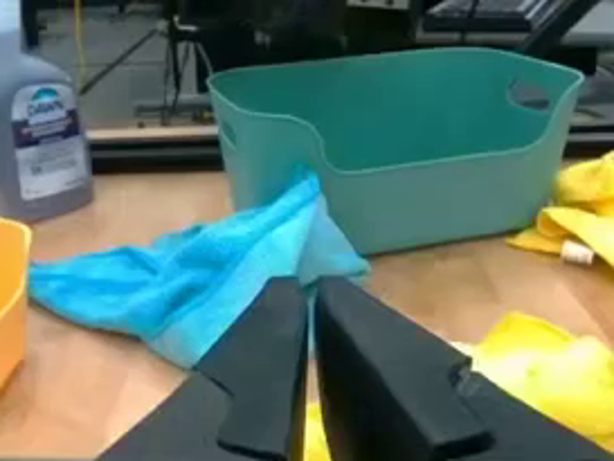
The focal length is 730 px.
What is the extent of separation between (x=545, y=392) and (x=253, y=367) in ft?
0.89

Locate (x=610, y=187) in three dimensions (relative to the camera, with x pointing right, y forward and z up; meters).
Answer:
(0.230, 0.576, 0.033)

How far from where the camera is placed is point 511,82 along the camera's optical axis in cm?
67.2

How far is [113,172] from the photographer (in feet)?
2.59

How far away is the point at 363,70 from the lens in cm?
68.5

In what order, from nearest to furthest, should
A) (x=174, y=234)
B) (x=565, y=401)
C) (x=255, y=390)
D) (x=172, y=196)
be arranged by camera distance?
(x=255, y=390), (x=565, y=401), (x=174, y=234), (x=172, y=196)

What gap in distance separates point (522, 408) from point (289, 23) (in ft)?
1.59

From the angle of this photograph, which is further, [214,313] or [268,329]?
[214,313]

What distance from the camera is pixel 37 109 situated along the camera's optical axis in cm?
63.3

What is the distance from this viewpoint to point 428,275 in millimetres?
546

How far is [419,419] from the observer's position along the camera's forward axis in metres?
0.07

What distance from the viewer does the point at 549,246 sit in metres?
0.57

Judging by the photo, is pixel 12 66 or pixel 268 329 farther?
pixel 12 66

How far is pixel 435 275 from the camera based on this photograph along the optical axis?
1.790 feet

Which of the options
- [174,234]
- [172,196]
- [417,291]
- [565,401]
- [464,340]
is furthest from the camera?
[172,196]

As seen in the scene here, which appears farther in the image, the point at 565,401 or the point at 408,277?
the point at 408,277

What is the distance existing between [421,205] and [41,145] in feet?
1.13

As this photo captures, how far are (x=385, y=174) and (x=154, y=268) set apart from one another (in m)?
0.18

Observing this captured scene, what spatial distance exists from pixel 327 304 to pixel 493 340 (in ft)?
1.10

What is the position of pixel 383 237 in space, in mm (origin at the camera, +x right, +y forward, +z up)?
(57, 563, -5)

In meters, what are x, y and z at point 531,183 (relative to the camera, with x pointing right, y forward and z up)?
(0.174, 0.584, 0.038)

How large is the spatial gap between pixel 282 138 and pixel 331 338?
41.8 cm

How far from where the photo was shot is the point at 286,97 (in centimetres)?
66.7
